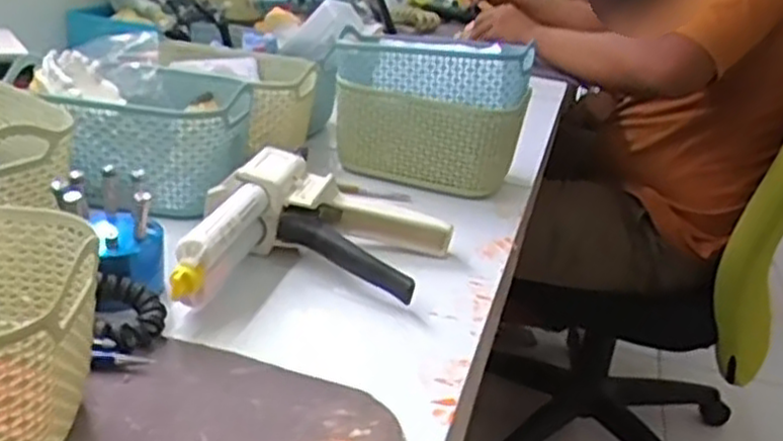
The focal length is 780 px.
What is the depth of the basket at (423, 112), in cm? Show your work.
Edges: (335, 95), (531, 95)
Real size ≈ 17.4 cm
Apparent size = 531 − 335 = 196 px
Distance from the camera = focal length × real size / apparent size = 780 × 17.4 / 196 = 69.2 cm
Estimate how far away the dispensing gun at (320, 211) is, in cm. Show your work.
Edges: (179, 240), (453, 233)
Real size ≈ 17.4 cm
Apparent size = √((453 − 179)² + (240 − 233)²) = 274 px
Distance from the camera = focal length × real size / apparent size = 780 × 17.4 / 274 = 49.5 cm
